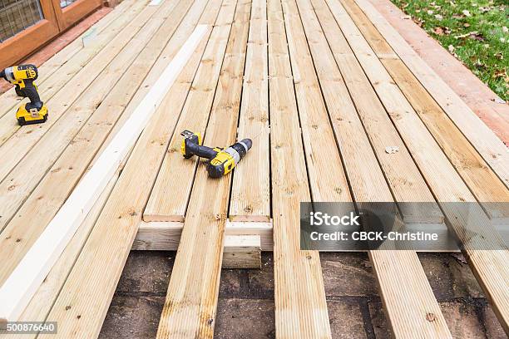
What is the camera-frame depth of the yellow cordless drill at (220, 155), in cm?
190.1
